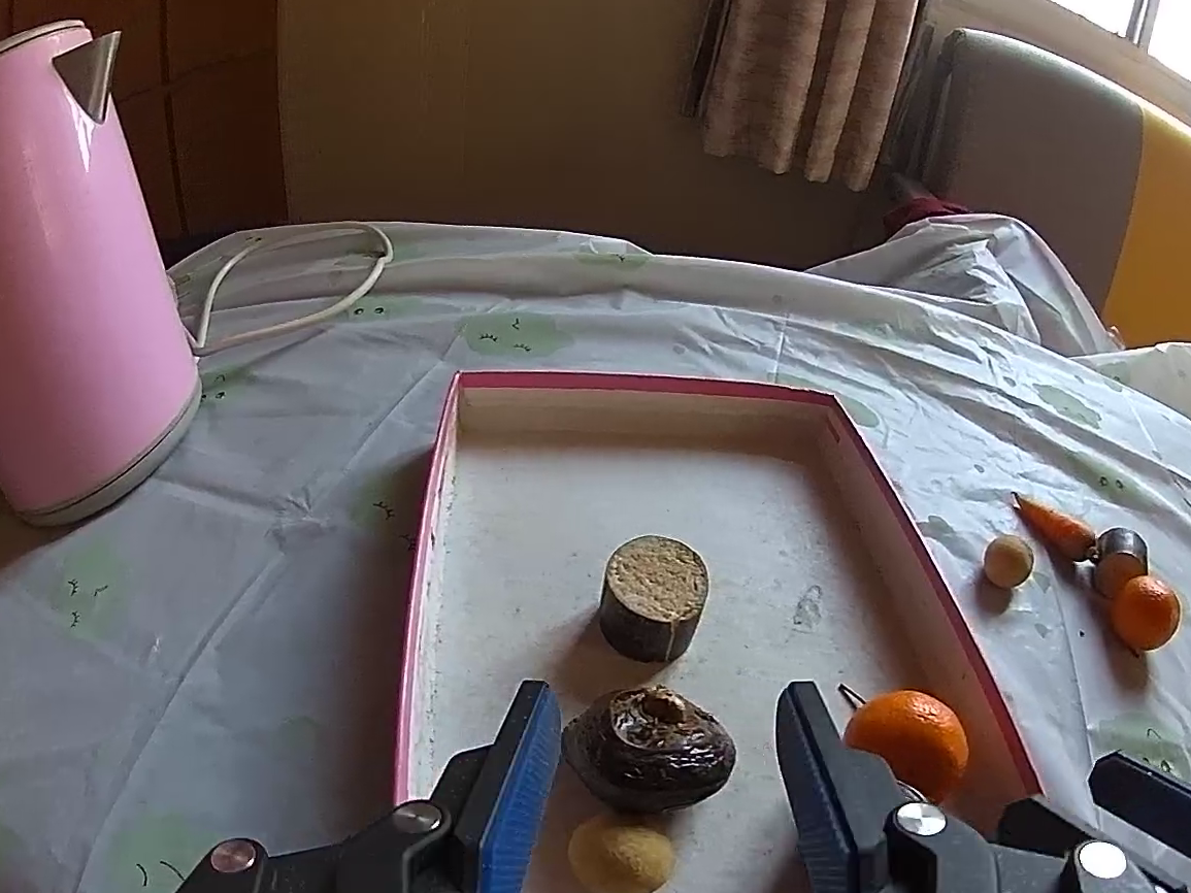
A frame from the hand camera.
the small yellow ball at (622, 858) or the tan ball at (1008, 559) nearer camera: small yellow ball
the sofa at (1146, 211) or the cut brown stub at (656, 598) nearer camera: cut brown stub
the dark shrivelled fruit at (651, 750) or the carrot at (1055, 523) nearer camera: dark shrivelled fruit
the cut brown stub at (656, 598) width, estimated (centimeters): 3
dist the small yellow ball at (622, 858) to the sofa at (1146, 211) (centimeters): 131
